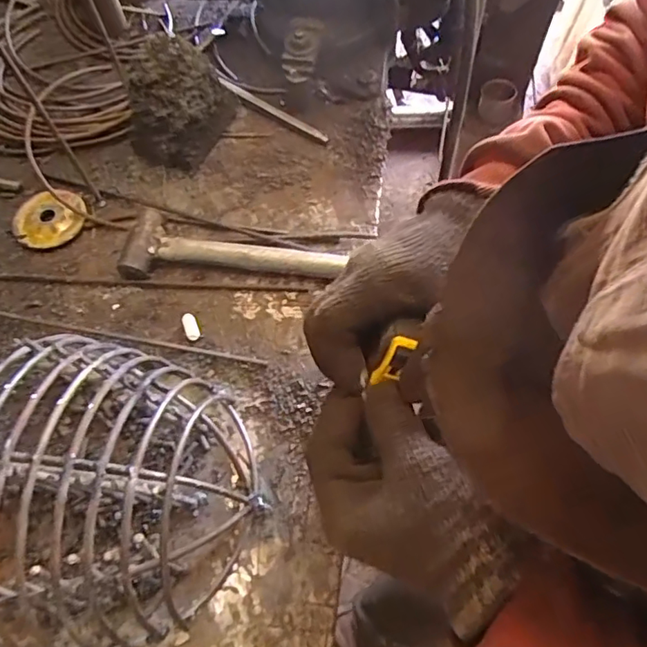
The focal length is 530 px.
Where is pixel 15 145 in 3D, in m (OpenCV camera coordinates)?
(-0.335, -0.194, 0.582)

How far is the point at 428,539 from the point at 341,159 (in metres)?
0.43

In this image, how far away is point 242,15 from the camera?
26.87 inches

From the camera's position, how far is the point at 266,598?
390 millimetres

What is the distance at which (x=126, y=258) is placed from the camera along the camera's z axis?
1.663ft

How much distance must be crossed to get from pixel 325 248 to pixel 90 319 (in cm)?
23.8

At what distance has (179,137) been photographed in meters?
0.56

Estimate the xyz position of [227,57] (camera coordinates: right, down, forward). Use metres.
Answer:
(-0.118, -0.328, 0.659)

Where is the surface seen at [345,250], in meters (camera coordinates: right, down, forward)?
(0.022, -0.073, 0.536)

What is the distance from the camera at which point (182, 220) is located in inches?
21.93

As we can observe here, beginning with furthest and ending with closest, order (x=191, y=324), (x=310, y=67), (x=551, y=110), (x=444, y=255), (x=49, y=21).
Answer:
(x=49, y=21) > (x=310, y=67) > (x=191, y=324) > (x=551, y=110) > (x=444, y=255)

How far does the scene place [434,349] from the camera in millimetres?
259

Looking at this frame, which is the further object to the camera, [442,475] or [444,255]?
[444,255]

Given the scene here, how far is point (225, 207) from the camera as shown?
571mm

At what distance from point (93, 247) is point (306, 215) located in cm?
22.0

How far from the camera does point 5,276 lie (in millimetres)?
526

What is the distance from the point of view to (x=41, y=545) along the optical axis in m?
0.41

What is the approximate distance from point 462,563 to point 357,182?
0.41 metres

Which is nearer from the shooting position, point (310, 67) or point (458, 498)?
point (458, 498)

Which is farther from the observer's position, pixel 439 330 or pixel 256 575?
pixel 256 575

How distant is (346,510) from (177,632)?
184 mm

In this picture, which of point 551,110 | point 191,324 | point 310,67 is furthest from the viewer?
point 310,67

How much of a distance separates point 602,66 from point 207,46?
0.48 meters
